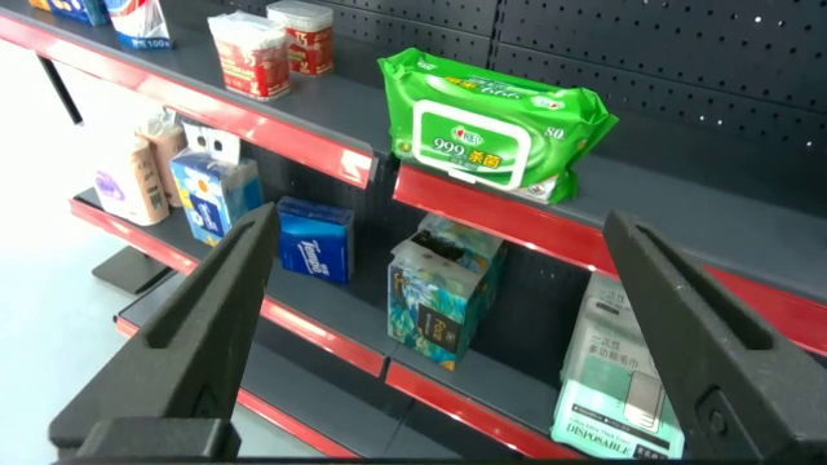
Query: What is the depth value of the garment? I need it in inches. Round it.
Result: I don't see the garment anywhere in the frame.
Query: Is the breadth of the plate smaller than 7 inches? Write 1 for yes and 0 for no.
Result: I can't answer that: there isn't a plate in the photo.
